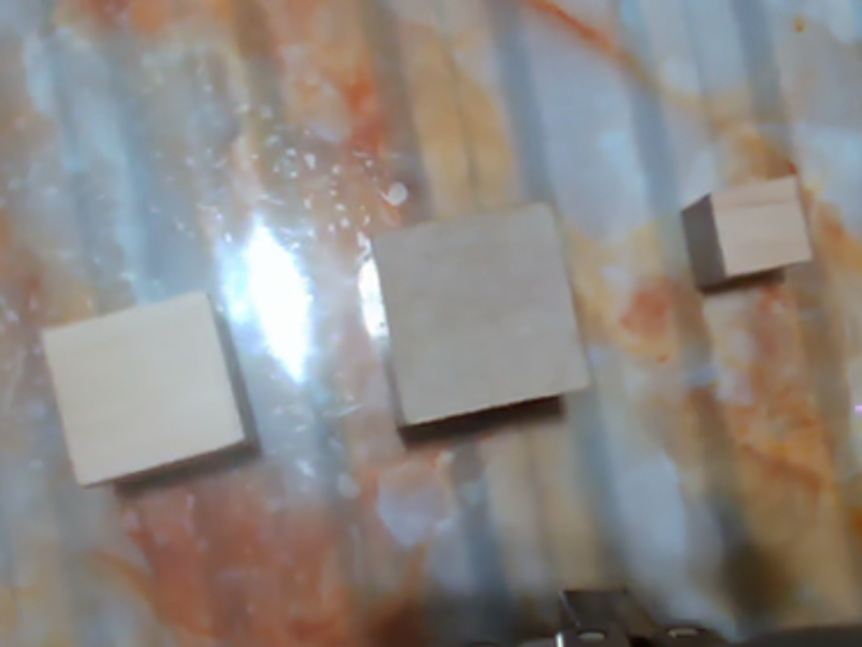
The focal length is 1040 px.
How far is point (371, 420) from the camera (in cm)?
36.7
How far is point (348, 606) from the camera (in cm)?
36.2
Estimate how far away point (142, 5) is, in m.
0.37
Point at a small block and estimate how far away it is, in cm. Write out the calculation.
Pixel: (140, 369)
Endpoints: (61, 409), (227, 368)
Size in pixels = √((227 - 61)² + (409 - 368)²) = 171 px
Actual size ≈ 5.0 cm
Distance from the camera = focal length · actual size / size in pixels = 1040 · 5.0 / 171 = 30.4 cm
